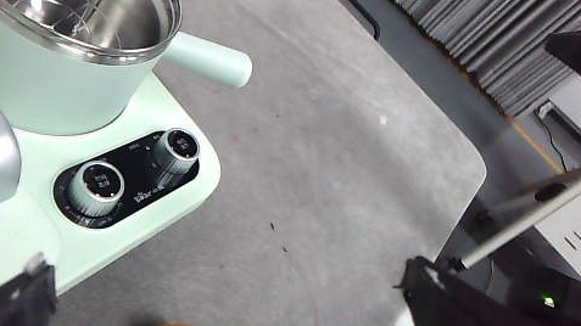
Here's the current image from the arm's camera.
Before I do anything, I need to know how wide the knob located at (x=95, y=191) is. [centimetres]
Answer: 3.3cm
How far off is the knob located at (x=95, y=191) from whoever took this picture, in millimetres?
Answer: 366mm
